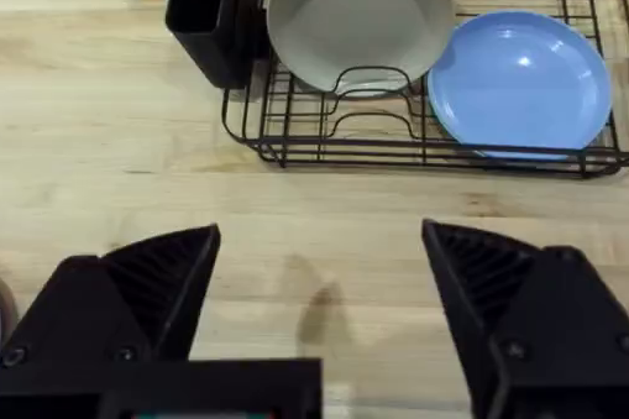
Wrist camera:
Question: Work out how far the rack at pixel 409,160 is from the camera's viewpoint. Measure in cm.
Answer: Depth: 48.5 centimetres.

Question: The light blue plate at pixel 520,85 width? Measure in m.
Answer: My estimate is 0.181 metres.

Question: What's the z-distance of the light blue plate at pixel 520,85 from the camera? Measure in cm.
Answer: That's 47.6 centimetres.

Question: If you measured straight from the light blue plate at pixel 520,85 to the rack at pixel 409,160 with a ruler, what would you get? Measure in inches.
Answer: It comes to 5.5 inches.

